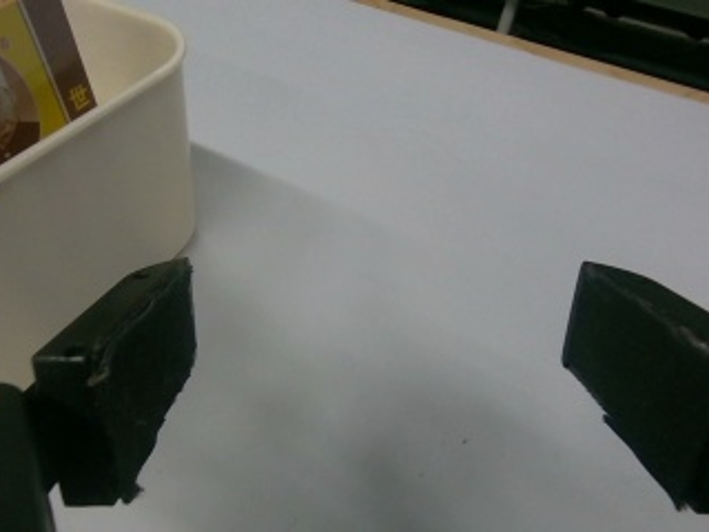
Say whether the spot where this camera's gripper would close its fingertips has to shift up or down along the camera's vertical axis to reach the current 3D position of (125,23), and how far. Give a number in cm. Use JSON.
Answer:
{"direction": "up", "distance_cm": 9.0}

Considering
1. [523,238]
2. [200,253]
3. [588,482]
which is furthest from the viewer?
[523,238]

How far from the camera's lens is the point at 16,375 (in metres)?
0.143

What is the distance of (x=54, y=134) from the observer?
4.61 inches

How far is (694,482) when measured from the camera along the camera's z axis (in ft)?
0.226

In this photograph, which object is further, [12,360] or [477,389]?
[477,389]

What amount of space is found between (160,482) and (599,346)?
138 millimetres

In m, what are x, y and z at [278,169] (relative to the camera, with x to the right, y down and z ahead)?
(-0.040, -0.050, 0.251)

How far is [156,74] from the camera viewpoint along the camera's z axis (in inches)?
5.42

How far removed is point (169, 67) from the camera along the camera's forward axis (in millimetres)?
141

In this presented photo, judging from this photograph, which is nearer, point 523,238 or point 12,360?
point 12,360

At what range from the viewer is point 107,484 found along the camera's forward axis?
6.5 centimetres

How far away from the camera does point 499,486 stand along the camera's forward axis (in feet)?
0.538

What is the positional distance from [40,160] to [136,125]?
0.032 meters

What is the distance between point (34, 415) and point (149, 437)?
0.018m

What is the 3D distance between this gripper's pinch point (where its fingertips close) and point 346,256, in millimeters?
107

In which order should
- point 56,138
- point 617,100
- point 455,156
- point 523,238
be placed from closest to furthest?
point 56,138 < point 523,238 < point 455,156 < point 617,100

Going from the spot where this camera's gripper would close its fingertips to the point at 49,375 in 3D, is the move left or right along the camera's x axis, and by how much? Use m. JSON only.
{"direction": "left", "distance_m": 0.043}

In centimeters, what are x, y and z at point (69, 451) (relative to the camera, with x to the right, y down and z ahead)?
(-3.9, 2.5, 6.3)

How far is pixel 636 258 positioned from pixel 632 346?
0.180 meters

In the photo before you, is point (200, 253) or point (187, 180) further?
point (200, 253)

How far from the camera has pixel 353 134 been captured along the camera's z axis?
0.274 meters

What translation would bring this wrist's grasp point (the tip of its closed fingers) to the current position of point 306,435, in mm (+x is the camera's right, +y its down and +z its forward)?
(-20, 53, 55)

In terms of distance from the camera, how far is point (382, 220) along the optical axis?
0.234m

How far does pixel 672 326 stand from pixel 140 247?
0.163 meters

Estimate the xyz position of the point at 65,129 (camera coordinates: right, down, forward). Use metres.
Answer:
(-0.074, -0.035, 0.119)

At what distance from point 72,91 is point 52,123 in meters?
0.010
